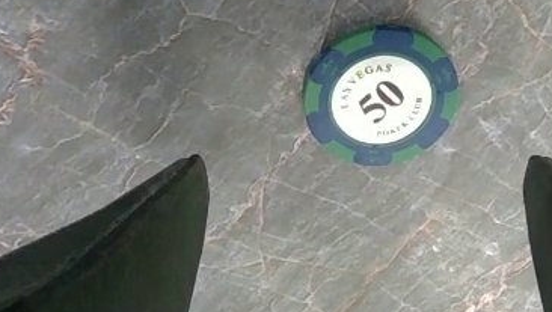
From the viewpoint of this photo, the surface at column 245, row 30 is 15.7 cm away.
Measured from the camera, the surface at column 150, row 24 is 15.6 cm away.
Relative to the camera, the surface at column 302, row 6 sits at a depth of 15.4 cm.
